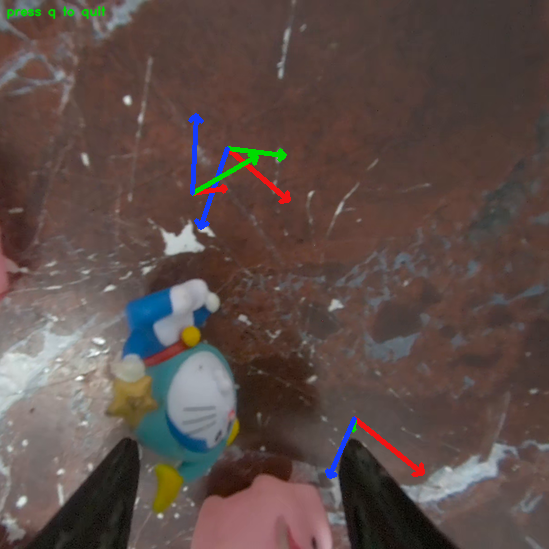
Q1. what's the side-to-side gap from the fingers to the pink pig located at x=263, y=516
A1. right by 0.010 metres

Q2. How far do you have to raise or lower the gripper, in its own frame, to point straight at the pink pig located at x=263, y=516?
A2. down by 0.013 metres

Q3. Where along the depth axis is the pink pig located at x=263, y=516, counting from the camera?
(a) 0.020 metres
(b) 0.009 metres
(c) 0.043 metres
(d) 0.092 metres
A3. (d)

